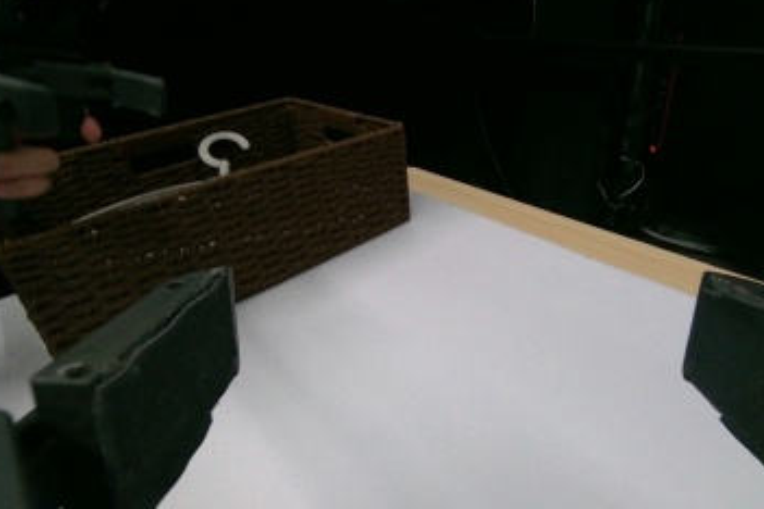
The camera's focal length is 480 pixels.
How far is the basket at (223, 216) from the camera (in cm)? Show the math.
Physical span ~ 38.1 cm
Opposite edges: (3, 269), (406, 151)
Apparent span = sqrt((406 - 3)**2 + (269 - 151)**2) = 420 px
Distance = focal length * physical span / apparent span = 480 * 38.1 / 420 = 43.5 cm
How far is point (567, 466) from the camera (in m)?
0.288
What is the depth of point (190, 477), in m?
0.306
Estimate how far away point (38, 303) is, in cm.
35.7
